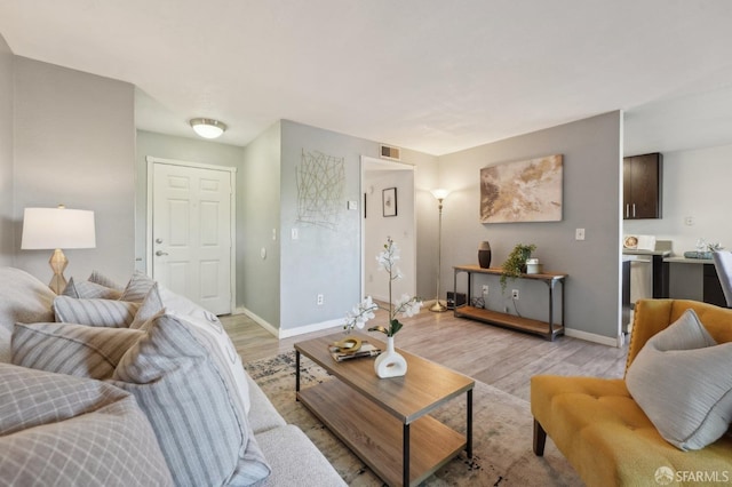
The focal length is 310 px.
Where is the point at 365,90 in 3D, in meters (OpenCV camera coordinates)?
(0.00, -1.31, 2.70)

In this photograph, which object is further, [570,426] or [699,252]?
[699,252]

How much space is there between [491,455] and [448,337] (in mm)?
1800

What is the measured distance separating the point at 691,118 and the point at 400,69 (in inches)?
132

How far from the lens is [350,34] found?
6.37 feet

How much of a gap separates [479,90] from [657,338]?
2.22 meters

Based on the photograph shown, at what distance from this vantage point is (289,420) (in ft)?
6.15

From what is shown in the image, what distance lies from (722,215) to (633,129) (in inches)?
79.0

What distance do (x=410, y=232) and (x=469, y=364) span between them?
2343 mm

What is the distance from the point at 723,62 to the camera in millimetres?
2205

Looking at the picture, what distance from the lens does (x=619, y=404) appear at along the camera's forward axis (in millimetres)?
1265

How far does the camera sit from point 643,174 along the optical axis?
4742 mm

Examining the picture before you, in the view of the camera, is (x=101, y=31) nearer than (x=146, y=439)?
No

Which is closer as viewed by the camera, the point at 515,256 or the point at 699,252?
the point at 515,256

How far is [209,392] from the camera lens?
72 centimetres

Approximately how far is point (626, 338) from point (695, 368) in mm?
2736

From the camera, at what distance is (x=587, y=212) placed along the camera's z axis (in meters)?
3.28

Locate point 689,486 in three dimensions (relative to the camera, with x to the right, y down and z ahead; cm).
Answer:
(94, 70, 91)

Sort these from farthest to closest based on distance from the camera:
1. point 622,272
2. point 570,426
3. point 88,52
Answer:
point 622,272
point 88,52
point 570,426

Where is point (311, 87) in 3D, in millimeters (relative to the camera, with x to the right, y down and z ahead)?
(-456, -1309, 2635)

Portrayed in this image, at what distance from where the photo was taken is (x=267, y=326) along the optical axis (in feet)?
12.0

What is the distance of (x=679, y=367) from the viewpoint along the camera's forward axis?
1.08 metres

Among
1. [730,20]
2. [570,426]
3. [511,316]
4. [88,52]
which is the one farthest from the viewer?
[511,316]
